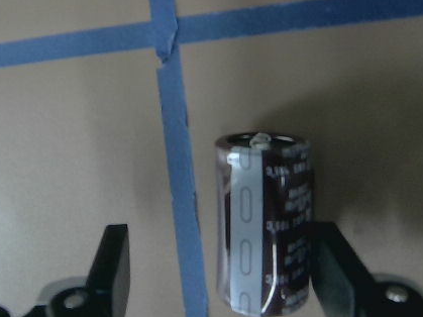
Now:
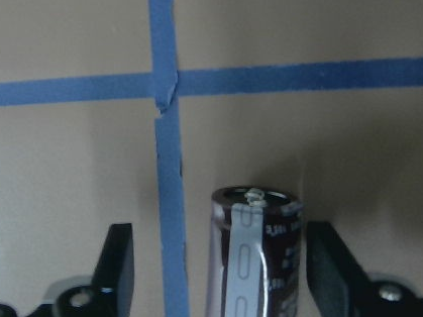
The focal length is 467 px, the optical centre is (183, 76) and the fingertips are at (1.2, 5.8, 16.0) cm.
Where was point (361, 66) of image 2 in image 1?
out of view
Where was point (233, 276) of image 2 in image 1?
[236, 219]
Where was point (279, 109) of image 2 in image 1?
[284, 51]
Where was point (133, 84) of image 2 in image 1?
[132, 35]
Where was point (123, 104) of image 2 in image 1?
[123, 56]
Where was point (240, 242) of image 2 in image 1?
[241, 185]
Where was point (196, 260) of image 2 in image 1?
[206, 210]
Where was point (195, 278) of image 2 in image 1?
[207, 227]
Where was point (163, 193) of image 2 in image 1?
[169, 144]
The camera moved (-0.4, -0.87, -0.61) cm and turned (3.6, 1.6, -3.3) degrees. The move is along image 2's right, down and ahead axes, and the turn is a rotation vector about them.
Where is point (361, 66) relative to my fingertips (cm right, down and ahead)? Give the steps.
Same point in image 1: out of view, so can't triangulate
Depth ~ 16.0 cm
Right of the camera = (x - centre x) * depth / focal length = (361 - 183) * 16.0 / 467 = 6.1 cm
Down from the camera = (y - centre y) * depth / focal length = (66 - 76) * 16.0 / 467 = -0.3 cm
From the fingertips = (right, down, depth) - fingertips = (6.1, -0.3, 16.0) - (1.2, 5.8, 16.0) = (4.9, -6.1, 0.0) cm
Is that point where the fingertips would close? no
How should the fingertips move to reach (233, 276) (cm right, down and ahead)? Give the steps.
Same point in image 1: (236, 219)
Lens distortion: small
Without the rotation = (236, 219) rotated by (-3.6, -1.6, 3.3) degrees = (215, 254)
Parallax in y = 254 - 276 = -22 px
Pixels from centre = 254 - 76 = 178 px
Depth = (focal length * move down - pixels from centre * move ahead) / parallax = (467 * (-0.87) - 178 * (-0.61)) / (-22) = (-406.29 - (-108.58)) / (-22) = -297.71 / (-22) = 13.5 cm
Right of the camera = (x - centre x) * depth / focal length = (233 - 183) * 13.5 / 467 = 1.4 cm
Down from the camera = (y - centre y) * depth / focal length = (276 - 76) * 13.5 / 467 = 5.8 cm
From the fingertips = (right, down, depth) - fingertips = (1.4, 5.8, 13.5) - (1.2, 5.8, 16.0) = (0.2, 0.0, -2.5) cm
Is that point where the fingertips would close? maybe
